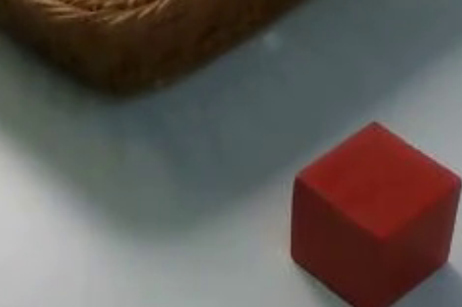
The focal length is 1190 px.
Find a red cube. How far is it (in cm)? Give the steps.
Pixel: (376, 219)
Edges: (323, 282), (421, 154)
Apparent size = √((421 − 323)² + (282 − 154)²) = 161 px
True size ≈ 6.6 cm
Distance from the camera = focal length × true size / apparent size = 1190 × 6.6 / 161 = 48.8 cm
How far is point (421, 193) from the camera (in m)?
0.471
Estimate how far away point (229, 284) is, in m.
0.512
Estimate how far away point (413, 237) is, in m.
0.474
